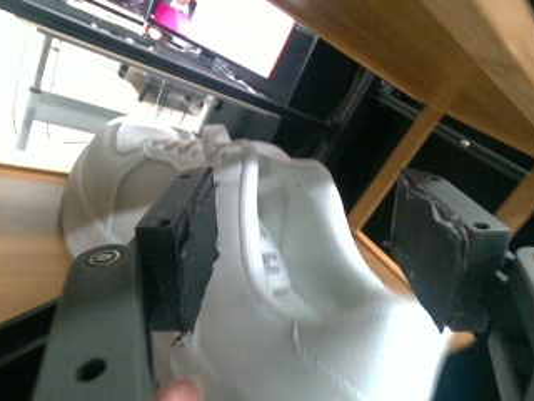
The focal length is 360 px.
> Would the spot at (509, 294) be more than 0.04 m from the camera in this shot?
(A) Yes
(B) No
A
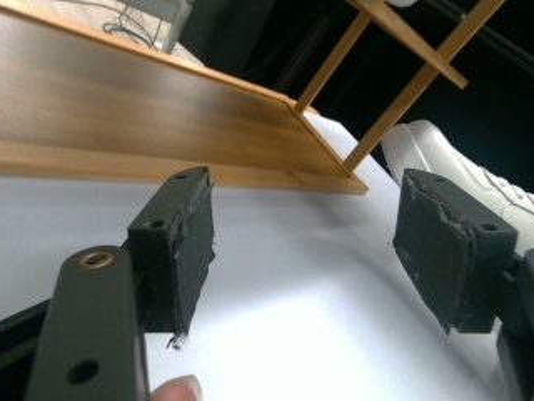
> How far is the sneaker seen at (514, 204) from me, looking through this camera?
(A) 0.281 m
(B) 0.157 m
A
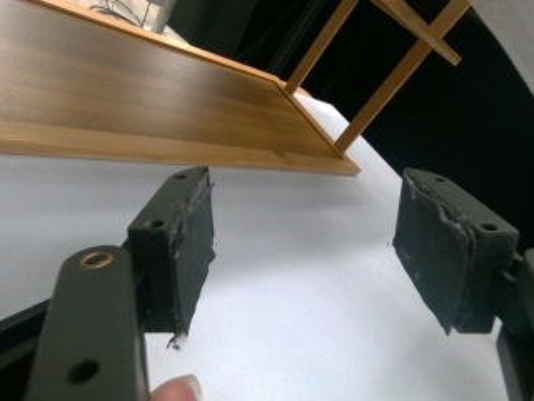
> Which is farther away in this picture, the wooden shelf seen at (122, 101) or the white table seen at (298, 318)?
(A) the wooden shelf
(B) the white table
A
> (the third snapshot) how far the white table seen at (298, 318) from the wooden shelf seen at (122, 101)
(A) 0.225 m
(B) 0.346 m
A
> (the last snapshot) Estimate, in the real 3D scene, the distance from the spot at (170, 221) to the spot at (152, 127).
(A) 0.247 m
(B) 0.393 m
A
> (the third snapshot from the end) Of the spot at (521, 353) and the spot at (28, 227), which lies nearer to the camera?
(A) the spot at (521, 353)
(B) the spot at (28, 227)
A
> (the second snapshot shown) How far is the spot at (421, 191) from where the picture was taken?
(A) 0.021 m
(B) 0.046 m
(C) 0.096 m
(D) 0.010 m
C
